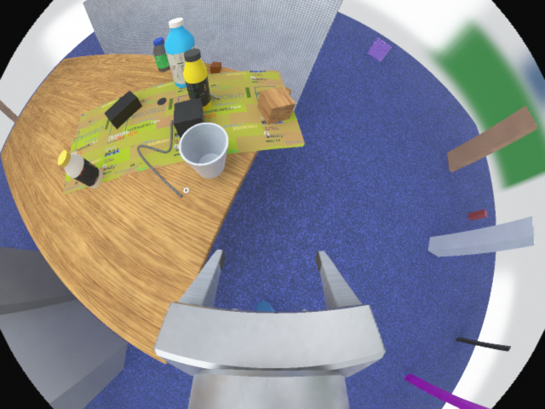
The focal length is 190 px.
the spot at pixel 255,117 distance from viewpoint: 38.2 cm
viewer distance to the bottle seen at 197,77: 26.9 cm
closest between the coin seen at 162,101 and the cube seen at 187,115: the cube
